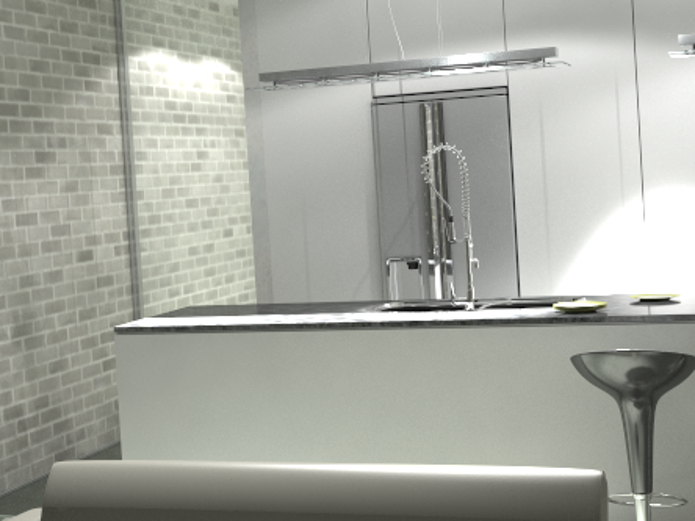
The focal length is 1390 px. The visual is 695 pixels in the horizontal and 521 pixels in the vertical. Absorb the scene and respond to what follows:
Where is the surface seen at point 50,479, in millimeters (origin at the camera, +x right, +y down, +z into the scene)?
(-980, 725, 4555)

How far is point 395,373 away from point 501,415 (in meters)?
0.47

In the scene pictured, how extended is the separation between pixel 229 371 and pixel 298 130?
221cm

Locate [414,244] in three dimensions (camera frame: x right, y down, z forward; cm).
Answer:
(37, -9, 776)

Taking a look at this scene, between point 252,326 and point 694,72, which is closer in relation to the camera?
point 252,326

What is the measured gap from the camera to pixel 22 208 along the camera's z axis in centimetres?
768

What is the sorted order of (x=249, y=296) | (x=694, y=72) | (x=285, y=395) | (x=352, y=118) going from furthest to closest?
(x=249, y=296) > (x=352, y=118) > (x=694, y=72) > (x=285, y=395)

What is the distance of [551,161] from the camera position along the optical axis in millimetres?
7555

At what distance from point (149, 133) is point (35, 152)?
1.20 m

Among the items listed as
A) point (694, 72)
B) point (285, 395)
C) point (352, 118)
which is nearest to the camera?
point (285, 395)

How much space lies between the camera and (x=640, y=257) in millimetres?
7468

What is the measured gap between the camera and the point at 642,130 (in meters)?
7.41

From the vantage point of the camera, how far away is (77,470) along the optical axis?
455 cm

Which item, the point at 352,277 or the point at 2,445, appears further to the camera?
the point at 352,277

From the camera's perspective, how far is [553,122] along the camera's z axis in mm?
7536

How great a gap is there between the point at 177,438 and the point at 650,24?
331 cm

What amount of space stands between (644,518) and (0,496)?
3607mm

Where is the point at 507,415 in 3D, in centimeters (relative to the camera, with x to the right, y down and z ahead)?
(65, 63, 579)

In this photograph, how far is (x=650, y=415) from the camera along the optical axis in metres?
5.18

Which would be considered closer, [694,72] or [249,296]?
[694,72]

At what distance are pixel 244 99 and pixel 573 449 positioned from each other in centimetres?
322

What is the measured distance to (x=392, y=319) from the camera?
593 centimetres

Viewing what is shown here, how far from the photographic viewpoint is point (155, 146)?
8892 millimetres
